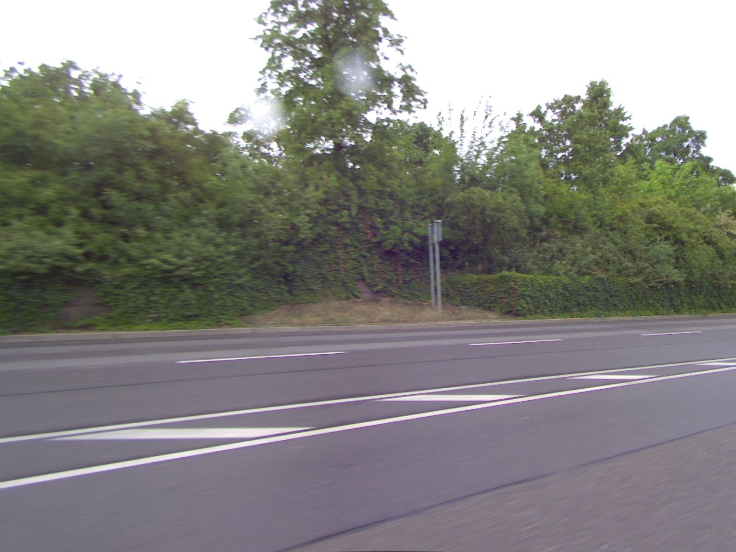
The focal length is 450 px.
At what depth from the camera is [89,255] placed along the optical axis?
11129 mm

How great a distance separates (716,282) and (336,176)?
61.1 feet

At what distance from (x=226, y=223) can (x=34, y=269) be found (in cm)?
462

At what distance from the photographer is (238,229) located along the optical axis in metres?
13.6

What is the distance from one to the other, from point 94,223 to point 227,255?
9.95 ft

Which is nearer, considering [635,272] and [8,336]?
[8,336]

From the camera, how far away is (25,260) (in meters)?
10.1

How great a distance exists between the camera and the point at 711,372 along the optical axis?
7059 millimetres

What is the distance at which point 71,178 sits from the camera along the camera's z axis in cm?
1124

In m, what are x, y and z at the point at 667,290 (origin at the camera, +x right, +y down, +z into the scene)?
(13.08, 0.61, 19.05)

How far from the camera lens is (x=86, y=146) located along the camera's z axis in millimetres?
10761

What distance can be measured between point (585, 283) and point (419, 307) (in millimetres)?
7115

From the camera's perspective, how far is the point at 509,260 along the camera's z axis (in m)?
17.0

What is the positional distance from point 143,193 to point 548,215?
14387 millimetres

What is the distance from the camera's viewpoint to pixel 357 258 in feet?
50.4

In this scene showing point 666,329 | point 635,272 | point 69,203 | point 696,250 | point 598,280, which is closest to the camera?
point 69,203

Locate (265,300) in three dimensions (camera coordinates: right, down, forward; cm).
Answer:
(-298, 69, 1338)

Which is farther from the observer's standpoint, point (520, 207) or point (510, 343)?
point (520, 207)

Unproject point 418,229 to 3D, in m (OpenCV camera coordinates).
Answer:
(1.80, -1.57, 15.88)

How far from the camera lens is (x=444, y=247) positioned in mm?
16930

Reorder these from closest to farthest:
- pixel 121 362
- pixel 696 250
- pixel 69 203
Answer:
1. pixel 121 362
2. pixel 69 203
3. pixel 696 250

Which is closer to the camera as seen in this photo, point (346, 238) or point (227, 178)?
point (227, 178)

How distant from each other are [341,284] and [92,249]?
22.8 feet
